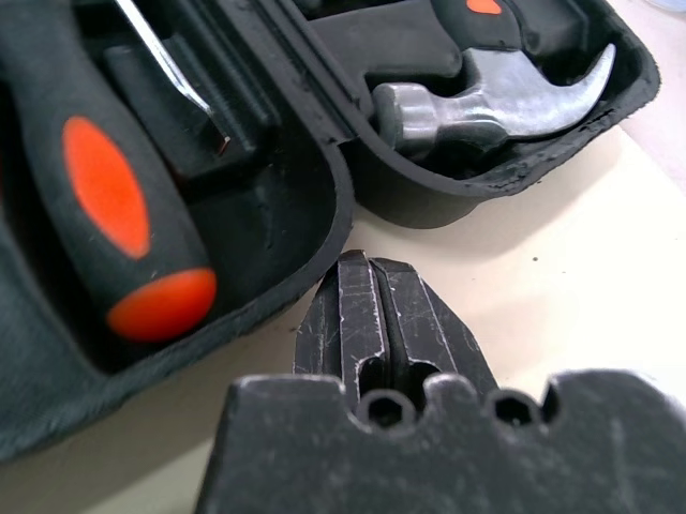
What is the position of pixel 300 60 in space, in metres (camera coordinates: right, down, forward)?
(-0.011, -0.052, 0.116)

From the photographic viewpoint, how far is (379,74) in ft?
0.43

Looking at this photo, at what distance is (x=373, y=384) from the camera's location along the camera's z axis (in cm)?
6.6

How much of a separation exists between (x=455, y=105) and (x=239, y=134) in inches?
2.63

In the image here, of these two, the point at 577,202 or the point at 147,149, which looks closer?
the point at 147,149

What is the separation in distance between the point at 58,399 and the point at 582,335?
13.8 centimetres

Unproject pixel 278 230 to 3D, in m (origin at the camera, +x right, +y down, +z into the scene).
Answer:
(-0.017, -0.005, 0.110)

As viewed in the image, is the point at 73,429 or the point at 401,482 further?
the point at 73,429

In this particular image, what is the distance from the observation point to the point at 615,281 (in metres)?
0.15

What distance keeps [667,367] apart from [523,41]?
12.5 centimetres

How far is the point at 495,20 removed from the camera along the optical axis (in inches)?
6.07

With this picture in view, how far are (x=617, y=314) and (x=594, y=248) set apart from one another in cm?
2.4

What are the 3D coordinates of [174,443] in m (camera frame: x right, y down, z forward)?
(-0.037, 0.042, 0.091)

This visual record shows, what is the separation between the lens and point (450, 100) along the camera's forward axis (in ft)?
0.44

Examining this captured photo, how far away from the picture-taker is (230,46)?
0.12 m

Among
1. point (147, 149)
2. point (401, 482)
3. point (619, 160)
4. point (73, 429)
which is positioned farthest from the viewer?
point (619, 160)

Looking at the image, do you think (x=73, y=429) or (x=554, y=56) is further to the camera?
(x=554, y=56)

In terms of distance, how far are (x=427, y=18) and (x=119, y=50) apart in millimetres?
97

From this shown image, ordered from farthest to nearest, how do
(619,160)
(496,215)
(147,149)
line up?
1. (619,160)
2. (496,215)
3. (147,149)

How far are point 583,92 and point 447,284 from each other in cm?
8.7

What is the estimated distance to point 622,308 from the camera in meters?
0.14

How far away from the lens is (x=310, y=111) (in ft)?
0.36

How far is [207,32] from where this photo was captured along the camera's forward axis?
11.8 centimetres
